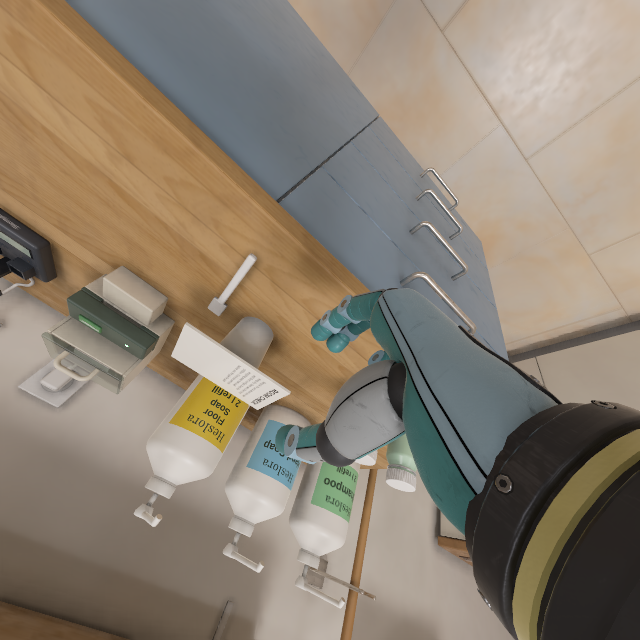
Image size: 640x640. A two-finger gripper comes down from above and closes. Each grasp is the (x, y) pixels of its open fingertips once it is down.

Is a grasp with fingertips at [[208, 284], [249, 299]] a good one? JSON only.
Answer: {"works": false, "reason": "blocked"}

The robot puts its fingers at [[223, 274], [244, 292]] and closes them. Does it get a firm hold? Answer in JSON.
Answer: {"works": true}

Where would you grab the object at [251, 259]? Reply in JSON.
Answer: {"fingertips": [[221, 279], [240, 295]]}

